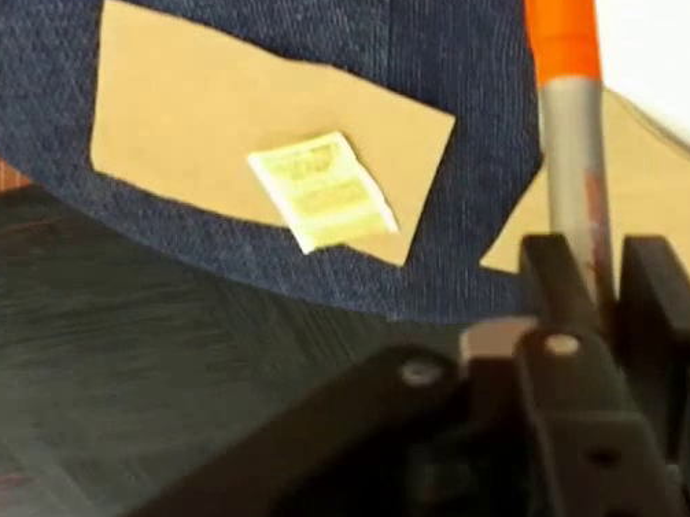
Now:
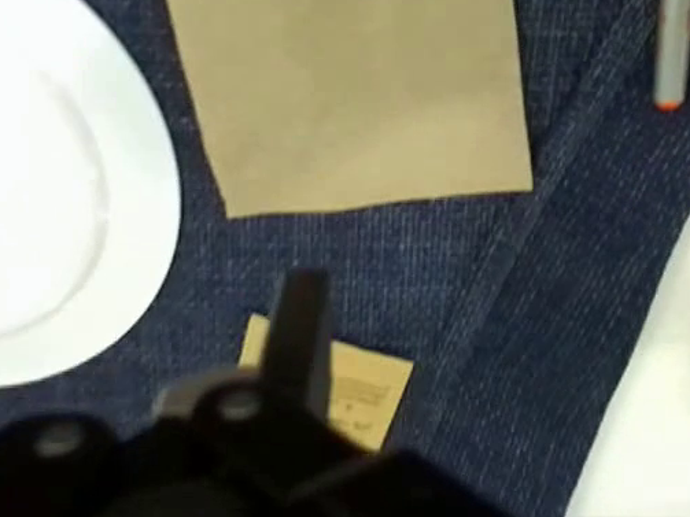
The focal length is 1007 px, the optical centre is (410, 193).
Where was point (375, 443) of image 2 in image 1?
out of view
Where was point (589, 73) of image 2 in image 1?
out of view
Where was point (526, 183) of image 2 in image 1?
out of view
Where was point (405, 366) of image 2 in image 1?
out of view
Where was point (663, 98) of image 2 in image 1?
out of view
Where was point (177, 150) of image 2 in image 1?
out of view
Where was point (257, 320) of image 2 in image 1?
out of view
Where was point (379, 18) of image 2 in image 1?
out of view
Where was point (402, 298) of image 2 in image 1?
out of view
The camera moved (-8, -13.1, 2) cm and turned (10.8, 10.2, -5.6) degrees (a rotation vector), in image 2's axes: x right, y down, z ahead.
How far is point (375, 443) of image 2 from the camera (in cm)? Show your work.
In image 1: out of view, so can't triangulate
Depth ~ 39.3 cm
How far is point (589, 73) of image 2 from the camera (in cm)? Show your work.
In image 1: out of view, so can't triangulate
Depth ~ 31.6 cm
